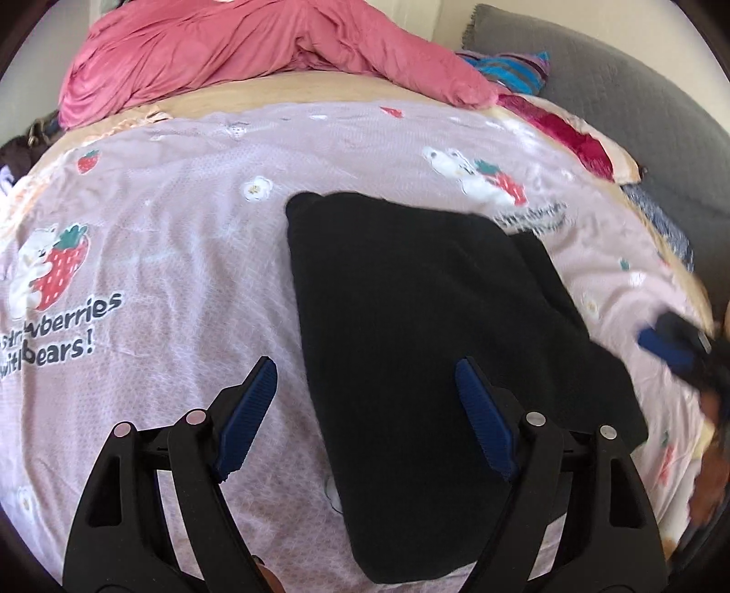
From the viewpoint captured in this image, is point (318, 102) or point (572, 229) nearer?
point (572, 229)

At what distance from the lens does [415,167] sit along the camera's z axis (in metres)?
0.33

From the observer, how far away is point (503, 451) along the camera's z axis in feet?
0.21

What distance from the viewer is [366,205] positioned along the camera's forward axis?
0.21m

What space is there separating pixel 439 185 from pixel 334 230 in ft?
0.60

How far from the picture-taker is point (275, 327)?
18.4cm

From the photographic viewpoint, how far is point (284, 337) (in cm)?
18.1

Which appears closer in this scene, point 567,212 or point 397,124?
point 567,212

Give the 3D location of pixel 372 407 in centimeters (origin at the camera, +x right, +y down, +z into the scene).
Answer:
(0.3, 5.3, 12.0)

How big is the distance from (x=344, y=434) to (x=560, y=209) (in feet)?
1.44

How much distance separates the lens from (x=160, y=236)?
0.21m

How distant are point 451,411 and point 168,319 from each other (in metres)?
0.20

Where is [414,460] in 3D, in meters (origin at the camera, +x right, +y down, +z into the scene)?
(0.022, 0.074, 0.106)

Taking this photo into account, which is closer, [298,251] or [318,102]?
[298,251]

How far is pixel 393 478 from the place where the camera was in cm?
10.1

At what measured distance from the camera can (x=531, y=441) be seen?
60mm

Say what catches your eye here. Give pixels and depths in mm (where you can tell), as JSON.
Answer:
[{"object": "pink strawberry-print bedsheet", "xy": [159, 251], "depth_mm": 200}, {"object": "grey cushion", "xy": [615, 91]}, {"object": "black garment", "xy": [410, 319], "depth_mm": 146}, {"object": "rumpled pink blanket", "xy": [227, 49]}]

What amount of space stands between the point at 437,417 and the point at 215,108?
0.67 metres
